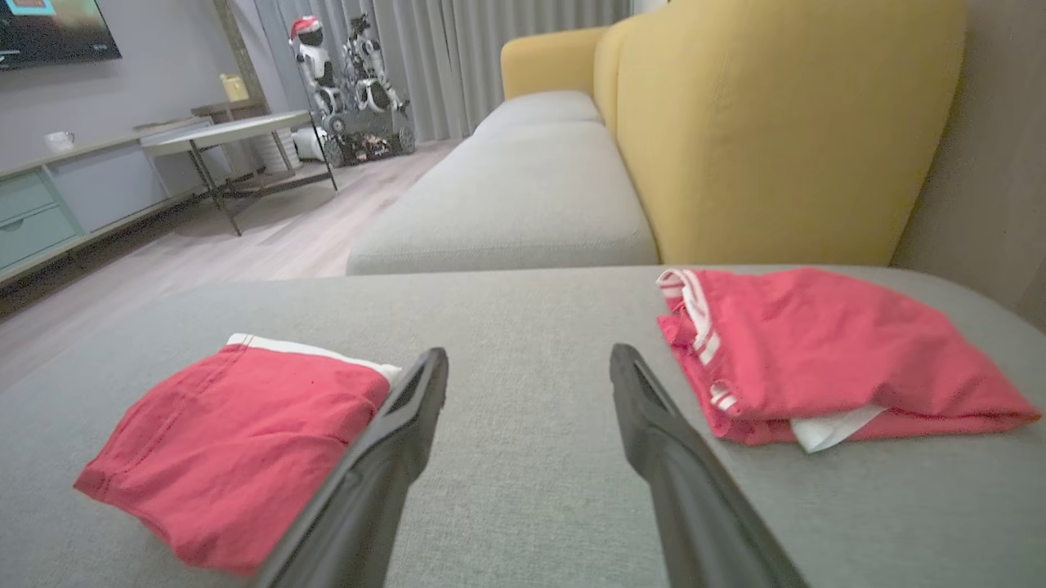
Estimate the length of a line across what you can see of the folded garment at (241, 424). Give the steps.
True size ≈ 14.9 cm
Edges: (157, 534), (303, 345)
Size in the image = √((303 - 157)² + (534 - 345)²) = 239 px
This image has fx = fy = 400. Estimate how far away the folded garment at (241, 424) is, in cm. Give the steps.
Distance = focal length · true size / size in the image = 400 · 14.9 / 239 = 24.9 cm
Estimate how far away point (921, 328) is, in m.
0.29
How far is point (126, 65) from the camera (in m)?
2.16
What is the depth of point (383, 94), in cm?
308.2
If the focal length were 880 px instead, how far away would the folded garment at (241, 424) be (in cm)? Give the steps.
Distance = focal length · true size / size in the image = 880 · 14.9 / 239 = 54.9 cm
